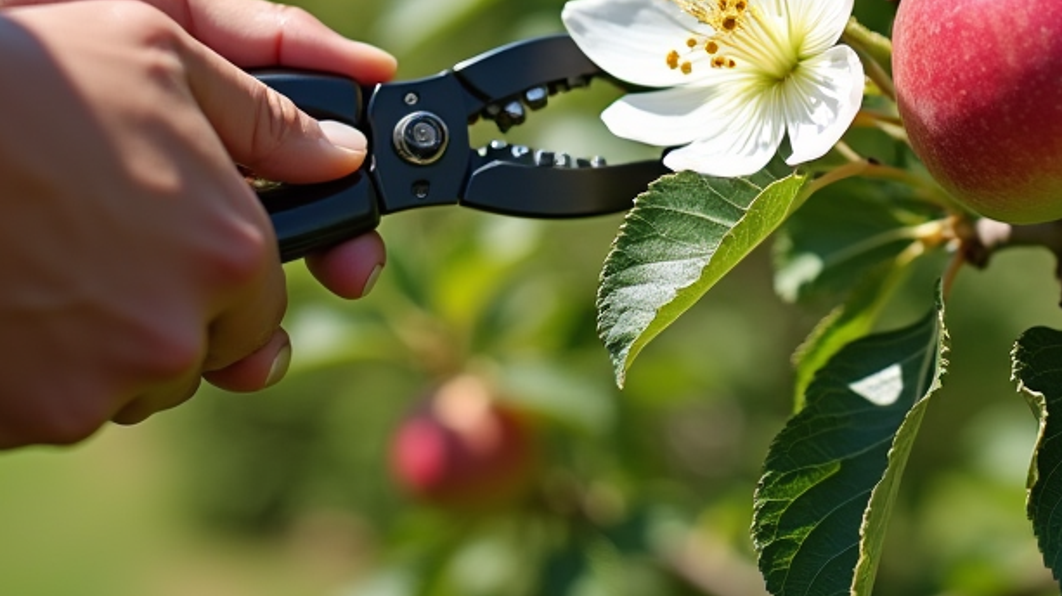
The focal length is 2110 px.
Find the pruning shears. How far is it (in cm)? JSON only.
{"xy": [444, 148], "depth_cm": 57.3}
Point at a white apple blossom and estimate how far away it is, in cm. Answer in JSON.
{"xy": [730, 35], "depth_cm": 53.9}
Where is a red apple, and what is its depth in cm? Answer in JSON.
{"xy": [1049, 59], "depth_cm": 48.1}
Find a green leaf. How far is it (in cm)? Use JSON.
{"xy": [842, 487], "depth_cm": 50.2}
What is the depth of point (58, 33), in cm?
43.9
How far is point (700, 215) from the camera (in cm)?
50.3
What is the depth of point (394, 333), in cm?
102.8
